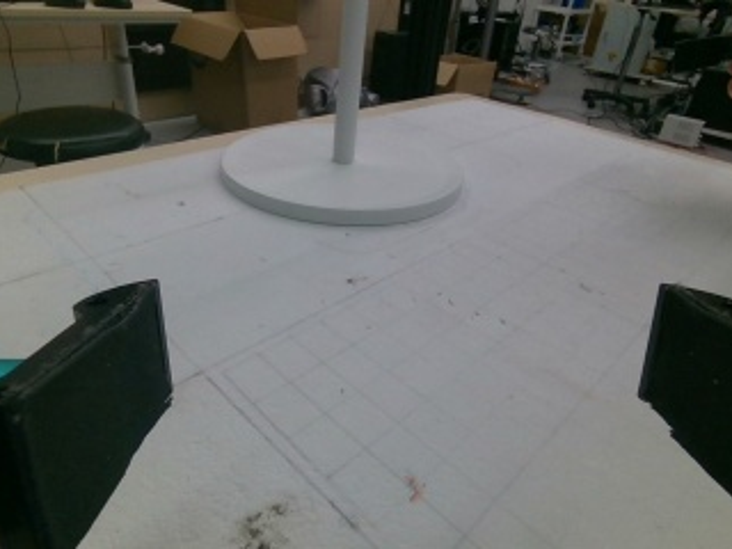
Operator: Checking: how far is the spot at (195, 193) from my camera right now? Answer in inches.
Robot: 15.1 in.
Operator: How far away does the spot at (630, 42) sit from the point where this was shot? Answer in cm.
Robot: 357.0 cm.
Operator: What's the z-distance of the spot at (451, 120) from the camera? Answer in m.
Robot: 0.648 m.
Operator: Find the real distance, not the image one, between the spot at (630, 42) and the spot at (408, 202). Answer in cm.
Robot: 403.2 cm.
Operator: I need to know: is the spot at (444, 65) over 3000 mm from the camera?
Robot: Nope.
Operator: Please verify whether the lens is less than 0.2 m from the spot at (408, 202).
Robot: Nope.
